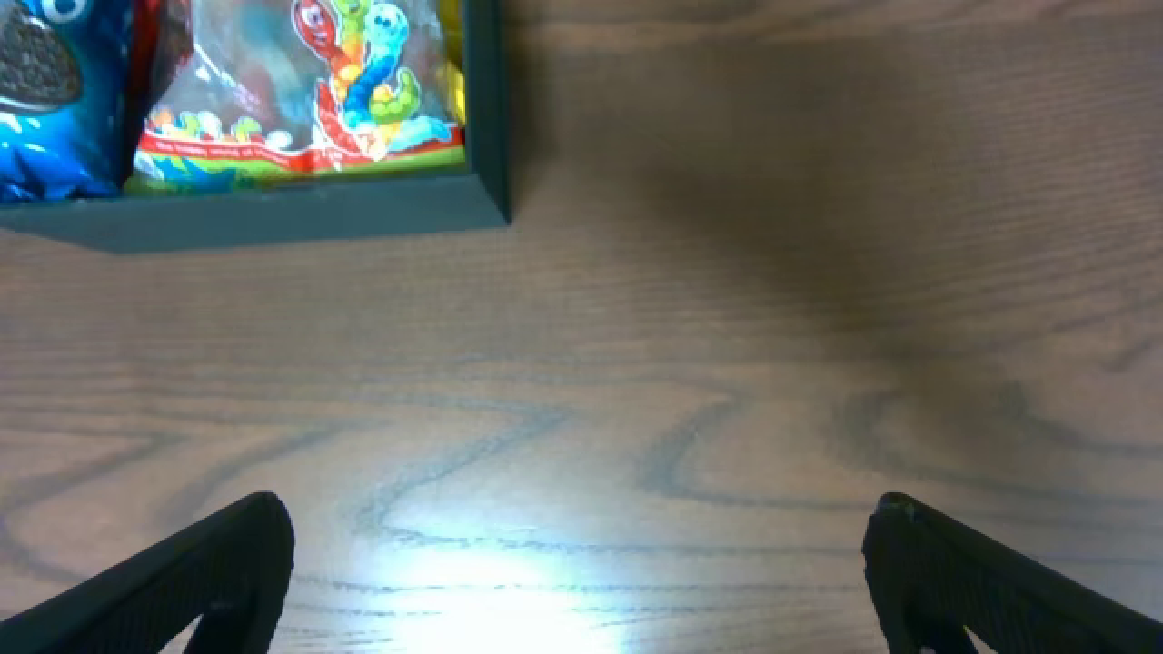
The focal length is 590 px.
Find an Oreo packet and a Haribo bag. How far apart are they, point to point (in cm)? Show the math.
Oreo packet: pixel (66, 37), depth ≈ 22.1 cm
Haribo bag: pixel (304, 82), depth ≈ 22.8 cm
Gap in the image plane ≈ 8.8 cm
Depth gap = 22.8 - 22.1 = 0.7 cm
Total distance = √(gap in the image plane² + depth gap²) = √(8.8² + 0.7²) = 8.8 cm
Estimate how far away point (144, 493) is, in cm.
29.0
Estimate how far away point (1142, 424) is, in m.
0.28
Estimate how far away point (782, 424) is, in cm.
28.3
